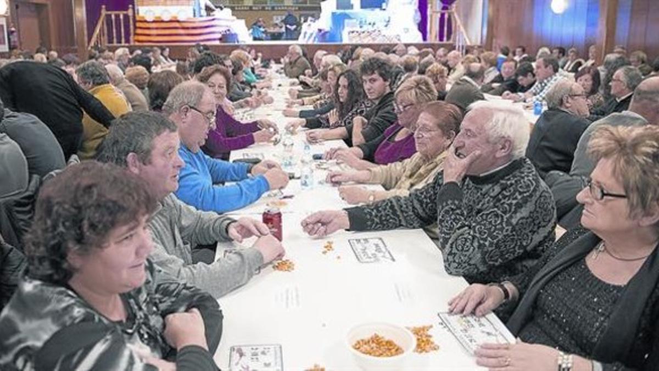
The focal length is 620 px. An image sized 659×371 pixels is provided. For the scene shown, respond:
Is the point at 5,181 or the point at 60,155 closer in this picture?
the point at 5,181

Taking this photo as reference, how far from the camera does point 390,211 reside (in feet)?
8.14

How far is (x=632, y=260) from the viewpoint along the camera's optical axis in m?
1.65

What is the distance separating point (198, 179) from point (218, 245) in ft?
1.55

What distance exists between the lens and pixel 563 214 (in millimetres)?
2930

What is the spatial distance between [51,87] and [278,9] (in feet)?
60.2

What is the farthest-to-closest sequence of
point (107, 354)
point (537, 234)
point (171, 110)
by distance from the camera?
point (171, 110) > point (537, 234) > point (107, 354)

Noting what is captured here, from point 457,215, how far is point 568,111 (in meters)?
2.45

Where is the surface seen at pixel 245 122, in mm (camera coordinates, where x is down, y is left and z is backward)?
(-521, 691, -5129)

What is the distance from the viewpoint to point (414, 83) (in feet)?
11.6

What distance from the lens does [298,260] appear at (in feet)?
6.98

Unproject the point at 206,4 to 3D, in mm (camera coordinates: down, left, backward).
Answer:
(-4515, 3067, -15539)

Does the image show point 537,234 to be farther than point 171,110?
No

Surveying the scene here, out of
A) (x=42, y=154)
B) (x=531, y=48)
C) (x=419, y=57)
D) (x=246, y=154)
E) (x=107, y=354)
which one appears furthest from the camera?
(x=531, y=48)

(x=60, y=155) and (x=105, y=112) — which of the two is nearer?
(x=60, y=155)

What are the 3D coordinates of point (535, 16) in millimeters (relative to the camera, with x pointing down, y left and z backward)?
(-3738, -4557, -13742)

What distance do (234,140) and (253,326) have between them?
109 inches

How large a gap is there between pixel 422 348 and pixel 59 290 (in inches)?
33.4

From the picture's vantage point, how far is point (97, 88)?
4867 mm

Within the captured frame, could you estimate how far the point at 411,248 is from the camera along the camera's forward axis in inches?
88.6

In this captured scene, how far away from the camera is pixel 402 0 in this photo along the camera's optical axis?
49.8 feet

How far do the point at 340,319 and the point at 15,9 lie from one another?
13.2 metres

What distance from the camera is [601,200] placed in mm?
1634
